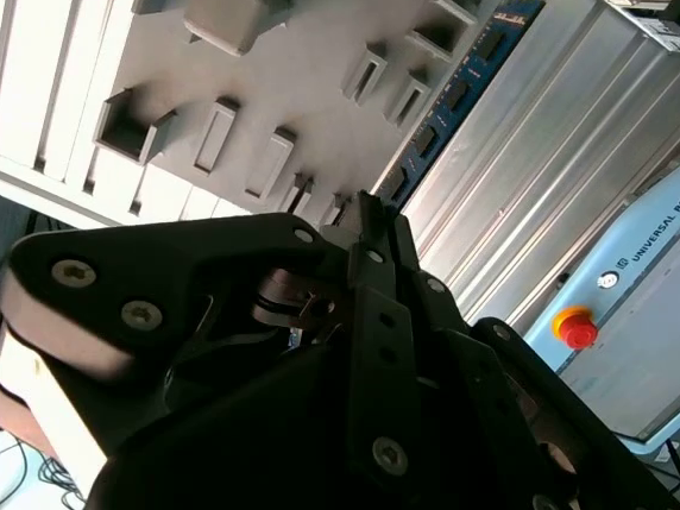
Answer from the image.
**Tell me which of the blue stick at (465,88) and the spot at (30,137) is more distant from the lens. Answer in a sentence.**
The farther one is the spot at (30,137).

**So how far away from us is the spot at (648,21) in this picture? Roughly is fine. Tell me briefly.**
Maybe 12 inches.

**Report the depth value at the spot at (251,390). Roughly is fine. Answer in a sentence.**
The camera is 3 inches from the spot at (251,390).

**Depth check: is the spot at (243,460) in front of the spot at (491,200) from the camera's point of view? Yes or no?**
Yes

